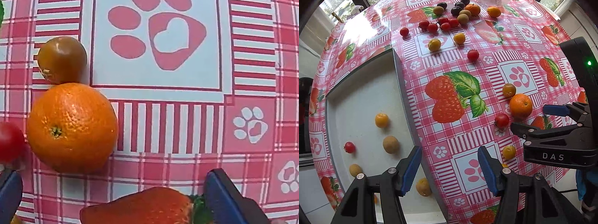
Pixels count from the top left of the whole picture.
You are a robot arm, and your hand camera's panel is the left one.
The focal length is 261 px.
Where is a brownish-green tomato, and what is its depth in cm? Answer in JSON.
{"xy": [62, 59], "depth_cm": 10.9}
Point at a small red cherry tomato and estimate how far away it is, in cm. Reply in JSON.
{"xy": [2, 142], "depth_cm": 11.6}
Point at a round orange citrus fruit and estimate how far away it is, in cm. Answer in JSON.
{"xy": [72, 128], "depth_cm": 9.6}
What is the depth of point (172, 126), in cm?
12.0
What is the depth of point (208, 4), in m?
0.118
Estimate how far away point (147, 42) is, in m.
0.122
